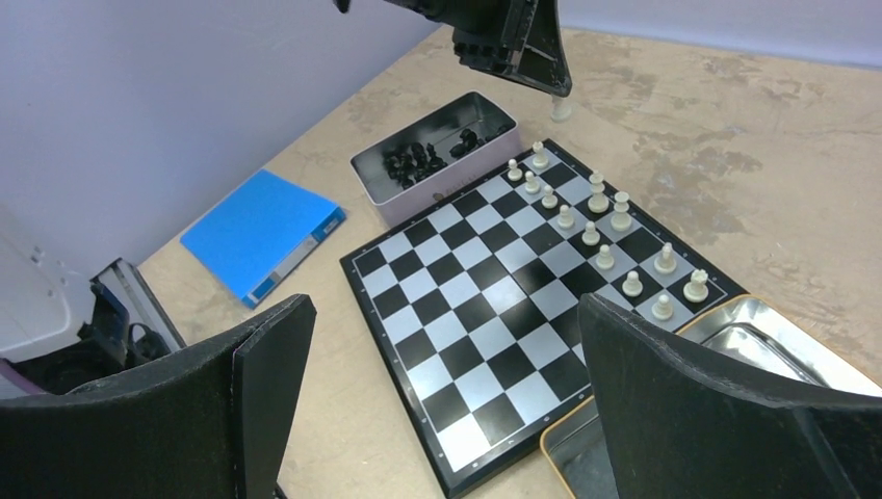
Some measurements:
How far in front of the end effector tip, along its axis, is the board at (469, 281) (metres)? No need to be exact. 0.17 m
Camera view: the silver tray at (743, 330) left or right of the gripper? Right
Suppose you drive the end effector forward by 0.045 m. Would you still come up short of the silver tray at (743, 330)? Yes
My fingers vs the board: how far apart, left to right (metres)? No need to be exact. 0.02 m to the right
